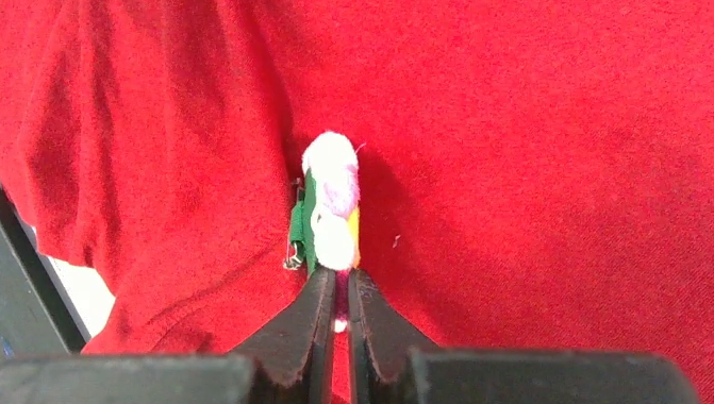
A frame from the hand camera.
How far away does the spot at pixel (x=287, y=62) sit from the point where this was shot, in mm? 183 millimetres, roughly.
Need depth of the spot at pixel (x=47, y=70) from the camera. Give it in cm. It's roughly 22.5 centimetres from the lens.
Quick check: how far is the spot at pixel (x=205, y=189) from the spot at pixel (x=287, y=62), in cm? Roughly 6.8 centimetres in a straight line.
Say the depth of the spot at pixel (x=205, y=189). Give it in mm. 207 millimetres, roughly.
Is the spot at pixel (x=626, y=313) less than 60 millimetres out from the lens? Nope.
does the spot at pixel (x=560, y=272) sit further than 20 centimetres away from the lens Nope.
